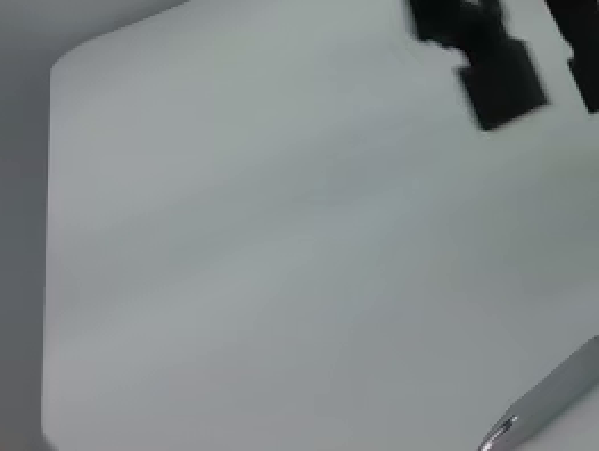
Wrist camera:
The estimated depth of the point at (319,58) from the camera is 0.727 m.
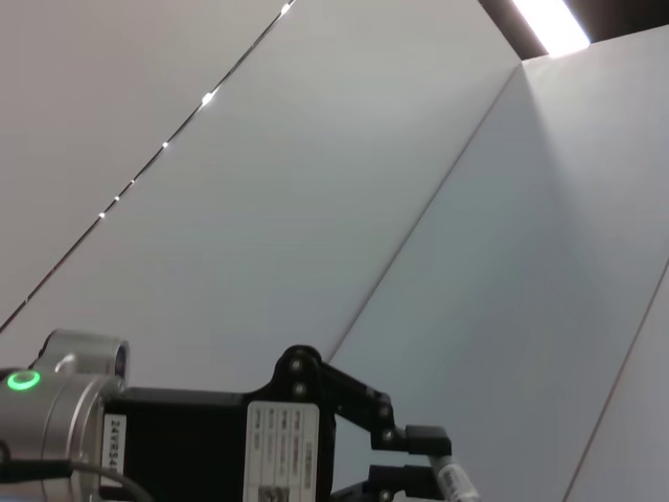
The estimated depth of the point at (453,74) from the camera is 1.045 m.
